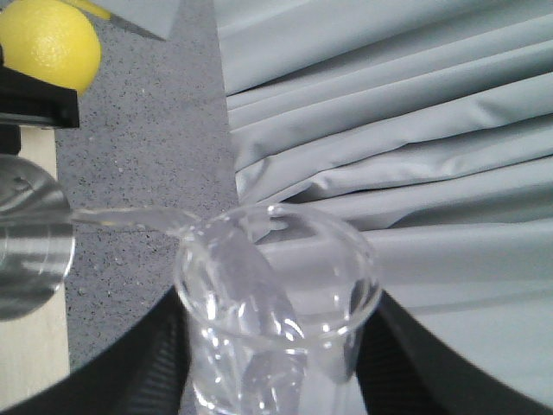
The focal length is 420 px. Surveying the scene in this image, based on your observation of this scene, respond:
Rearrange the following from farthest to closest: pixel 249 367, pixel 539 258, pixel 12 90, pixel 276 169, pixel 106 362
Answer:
1. pixel 276 169
2. pixel 539 258
3. pixel 12 90
4. pixel 249 367
5. pixel 106 362

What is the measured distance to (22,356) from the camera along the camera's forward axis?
272mm

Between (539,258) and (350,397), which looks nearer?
(350,397)

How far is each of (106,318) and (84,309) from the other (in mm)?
27

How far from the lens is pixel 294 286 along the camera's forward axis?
12.1cm

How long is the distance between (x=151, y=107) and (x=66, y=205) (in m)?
0.35

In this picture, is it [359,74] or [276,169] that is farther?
[276,169]

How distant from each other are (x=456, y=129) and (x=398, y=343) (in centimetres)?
48.1

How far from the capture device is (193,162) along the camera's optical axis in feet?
1.74

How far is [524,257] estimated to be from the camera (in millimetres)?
492

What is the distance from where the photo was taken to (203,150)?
21.99 inches

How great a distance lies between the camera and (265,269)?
0.12 meters

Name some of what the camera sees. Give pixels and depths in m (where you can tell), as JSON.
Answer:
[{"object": "jigger", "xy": [30, 243], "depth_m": 0.132}, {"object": "beaker", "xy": [276, 303]}]

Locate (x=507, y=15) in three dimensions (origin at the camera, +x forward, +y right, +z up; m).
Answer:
(0.539, 0.288, 0.231)

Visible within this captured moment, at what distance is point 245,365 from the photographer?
0.10 meters

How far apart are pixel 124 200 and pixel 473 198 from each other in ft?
1.27

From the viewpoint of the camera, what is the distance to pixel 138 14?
129mm

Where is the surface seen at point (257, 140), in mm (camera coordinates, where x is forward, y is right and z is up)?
(619, -32, 85)
